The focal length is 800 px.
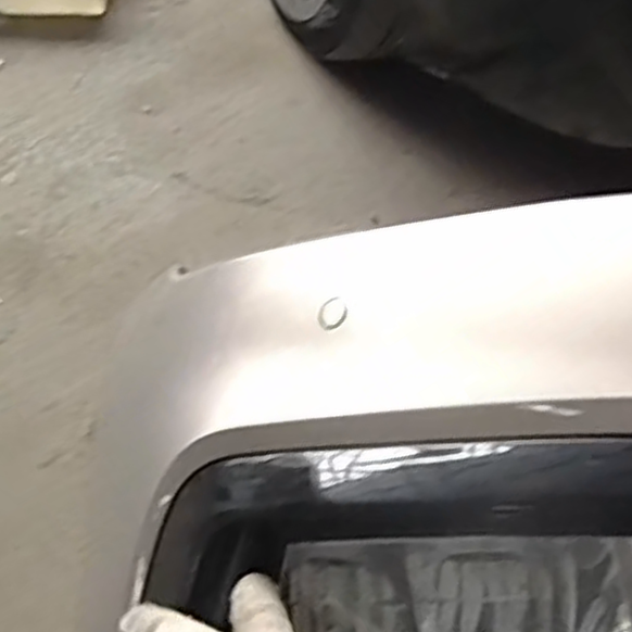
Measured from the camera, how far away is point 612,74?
943 millimetres

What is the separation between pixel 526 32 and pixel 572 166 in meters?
0.17

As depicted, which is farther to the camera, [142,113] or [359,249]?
[142,113]

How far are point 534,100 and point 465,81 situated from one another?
87 millimetres

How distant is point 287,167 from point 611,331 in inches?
29.63

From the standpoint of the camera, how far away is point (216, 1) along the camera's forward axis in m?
1.34

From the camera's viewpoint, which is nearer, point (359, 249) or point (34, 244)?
point (359, 249)

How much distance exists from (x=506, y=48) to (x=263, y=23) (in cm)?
50.2

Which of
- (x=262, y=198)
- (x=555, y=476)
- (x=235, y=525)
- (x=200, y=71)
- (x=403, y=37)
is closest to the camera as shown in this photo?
(x=555, y=476)

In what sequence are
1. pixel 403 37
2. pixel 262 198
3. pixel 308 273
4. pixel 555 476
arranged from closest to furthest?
pixel 555 476
pixel 308 273
pixel 403 37
pixel 262 198

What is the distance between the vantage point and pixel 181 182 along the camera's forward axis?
1037mm

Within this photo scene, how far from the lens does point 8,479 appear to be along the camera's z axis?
2.533ft

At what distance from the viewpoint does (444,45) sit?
92.9cm

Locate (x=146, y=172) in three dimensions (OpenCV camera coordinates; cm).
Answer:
(-22.3, -18.9, 104.2)

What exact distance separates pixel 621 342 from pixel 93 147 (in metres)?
0.87

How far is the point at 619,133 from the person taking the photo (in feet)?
3.16

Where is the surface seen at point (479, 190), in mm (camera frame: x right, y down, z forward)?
(206, -158, 1014)

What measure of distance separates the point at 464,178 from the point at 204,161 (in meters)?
0.34

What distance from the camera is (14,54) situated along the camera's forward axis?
1192mm

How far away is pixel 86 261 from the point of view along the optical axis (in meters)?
0.94

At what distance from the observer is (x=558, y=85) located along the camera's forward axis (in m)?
0.96

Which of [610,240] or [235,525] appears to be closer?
[610,240]

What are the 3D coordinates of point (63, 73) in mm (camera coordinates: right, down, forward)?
(-372, -358, 1163)
